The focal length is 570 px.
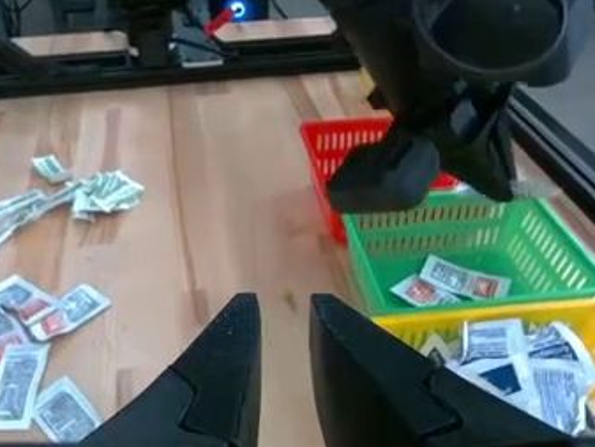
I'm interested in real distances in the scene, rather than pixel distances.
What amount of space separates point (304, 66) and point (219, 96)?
0.121 metres

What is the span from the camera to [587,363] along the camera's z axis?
32.9 cm

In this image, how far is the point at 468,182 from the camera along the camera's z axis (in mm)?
356

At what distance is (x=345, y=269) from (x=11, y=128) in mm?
402

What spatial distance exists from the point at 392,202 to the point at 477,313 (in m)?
0.118

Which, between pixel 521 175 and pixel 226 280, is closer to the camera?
pixel 226 280

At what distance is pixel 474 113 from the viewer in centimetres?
31.2

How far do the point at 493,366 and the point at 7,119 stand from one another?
556mm

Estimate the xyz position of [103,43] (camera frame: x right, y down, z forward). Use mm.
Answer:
(-261, -242, 751)

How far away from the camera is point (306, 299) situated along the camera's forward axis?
43.2 cm

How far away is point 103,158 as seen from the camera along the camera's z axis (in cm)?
56.5

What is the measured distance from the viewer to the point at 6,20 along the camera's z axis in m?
1.680

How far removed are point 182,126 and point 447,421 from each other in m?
0.587

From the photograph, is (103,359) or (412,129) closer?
(412,129)

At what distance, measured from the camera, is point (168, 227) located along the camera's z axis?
19.19 inches

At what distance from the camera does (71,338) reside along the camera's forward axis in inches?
15.34

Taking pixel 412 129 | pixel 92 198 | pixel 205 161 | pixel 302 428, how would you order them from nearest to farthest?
pixel 412 129 → pixel 302 428 → pixel 92 198 → pixel 205 161

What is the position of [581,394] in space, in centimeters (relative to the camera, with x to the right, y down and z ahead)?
(15.1, 9.1, 31.9)

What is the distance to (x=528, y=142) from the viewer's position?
60.4cm

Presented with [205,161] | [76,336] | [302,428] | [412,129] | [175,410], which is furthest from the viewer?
[205,161]

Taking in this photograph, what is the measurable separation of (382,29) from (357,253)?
0.157 m

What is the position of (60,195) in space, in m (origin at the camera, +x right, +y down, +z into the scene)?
(-0.217, -0.026, 0.509)

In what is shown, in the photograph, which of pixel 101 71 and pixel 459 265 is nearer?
pixel 459 265
